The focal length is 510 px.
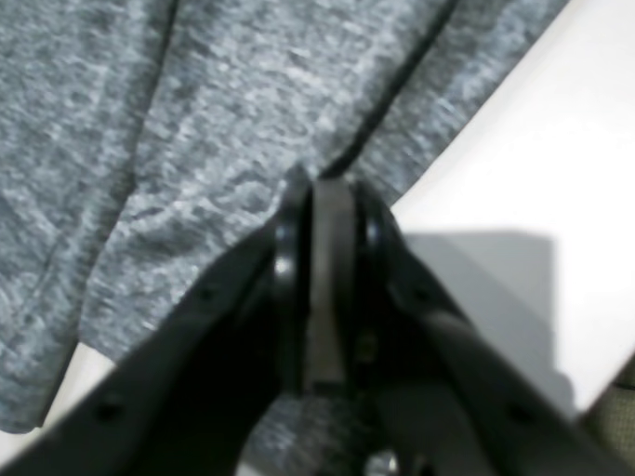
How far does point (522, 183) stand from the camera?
0.422 ft

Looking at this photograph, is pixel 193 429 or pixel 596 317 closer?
pixel 193 429

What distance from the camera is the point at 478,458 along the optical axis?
60mm

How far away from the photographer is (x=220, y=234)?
0.15m

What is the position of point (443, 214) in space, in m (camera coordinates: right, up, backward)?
(0.034, 0.006, -0.136)

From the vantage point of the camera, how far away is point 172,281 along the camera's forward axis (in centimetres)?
15.2

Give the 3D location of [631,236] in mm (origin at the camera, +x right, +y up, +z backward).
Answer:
(76, 0, -120)

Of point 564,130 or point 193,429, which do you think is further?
point 564,130

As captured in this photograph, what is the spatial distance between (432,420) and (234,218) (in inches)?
3.47

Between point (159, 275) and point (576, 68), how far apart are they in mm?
127

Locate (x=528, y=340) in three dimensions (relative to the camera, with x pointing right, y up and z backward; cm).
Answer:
(5.5, -2.7, -13.0)

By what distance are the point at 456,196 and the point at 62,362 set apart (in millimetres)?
133

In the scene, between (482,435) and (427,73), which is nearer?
(482,435)

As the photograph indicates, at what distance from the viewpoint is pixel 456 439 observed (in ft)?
0.21

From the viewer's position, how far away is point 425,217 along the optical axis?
13.8 centimetres

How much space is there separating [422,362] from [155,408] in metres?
0.04

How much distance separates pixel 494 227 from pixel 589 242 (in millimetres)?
23

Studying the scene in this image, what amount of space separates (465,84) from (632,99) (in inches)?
1.55

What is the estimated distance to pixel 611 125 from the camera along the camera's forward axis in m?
0.12

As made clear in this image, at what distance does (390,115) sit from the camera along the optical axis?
136 millimetres

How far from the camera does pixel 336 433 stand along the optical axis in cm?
12.4
